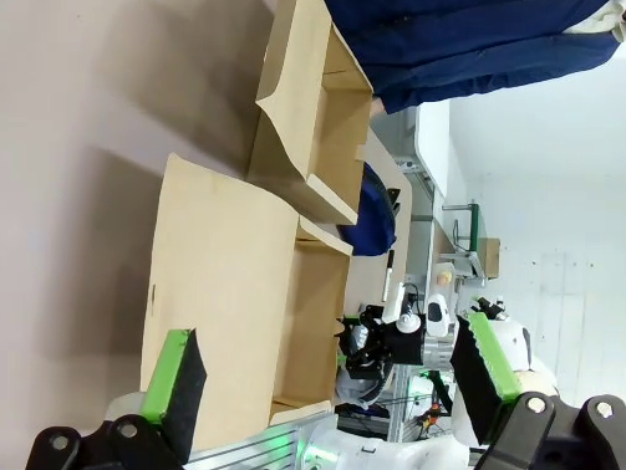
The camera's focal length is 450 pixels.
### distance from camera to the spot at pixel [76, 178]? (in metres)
0.340 metres.

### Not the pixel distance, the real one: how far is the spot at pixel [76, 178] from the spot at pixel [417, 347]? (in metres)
0.575 metres.

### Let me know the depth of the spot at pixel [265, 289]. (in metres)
0.450 metres.

